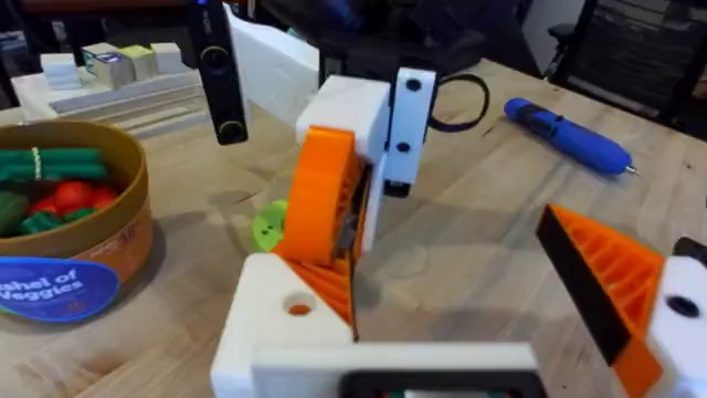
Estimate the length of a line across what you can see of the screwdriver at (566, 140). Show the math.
Real span ≈ 4.4 cm
Edges: (562, 151), (575, 124)
Span in the image = sqrt((575 - 562)^2 + (151 - 124)^2) = 30 px
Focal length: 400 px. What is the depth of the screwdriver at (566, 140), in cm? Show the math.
Depth = focal length * real span / span in the image = 400 * 4.4 / 30 = 58.7 cm
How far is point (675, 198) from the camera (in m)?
0.562
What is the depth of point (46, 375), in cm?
26.3
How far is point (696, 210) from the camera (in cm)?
54.7
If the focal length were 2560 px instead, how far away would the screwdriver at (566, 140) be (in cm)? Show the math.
Depth = focal length * real span / span in the image = 2560 * 4.4 / 30 = 375.5 cm
